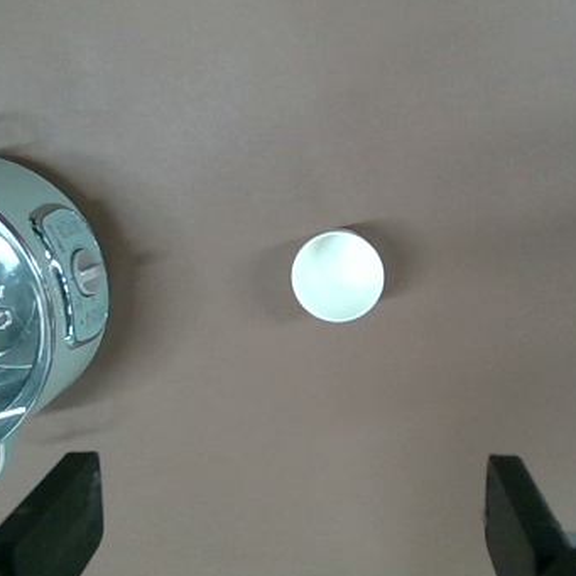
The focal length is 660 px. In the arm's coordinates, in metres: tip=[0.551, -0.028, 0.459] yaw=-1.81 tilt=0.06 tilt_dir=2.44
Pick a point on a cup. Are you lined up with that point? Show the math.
Cup: pixel (338, 274)
Spot straight below the gripper: (335, 251)
Error right in the image ~ 0.002 m
Error up in the image ~ -0.019 m
Image right, in the arm's axes = (cos(yaw), sin(yaw)) = (cos(-1.81), sin(-1.81)) = (-0.237, -0.972)
Image up, in the arm's axes = (-sin(yaw), cos(yaw)) = (0.972, -0.237)
Move = error right * image right + error up * image up = 0.002 * (-0.237, -0.972) + (-0.019) * (0.972, -0.237) = (-0.019, 0.003) m
Goal = tip + move = (0.551, -0.028) + (-0.019, 0.003) = (0.532, -0.025) m
Distance to move = sqrt((-0.019)**2 + 0.003**2) = 0.019 m
Lined up (within 0.02 m)? 0.019 < 0.02, so yes
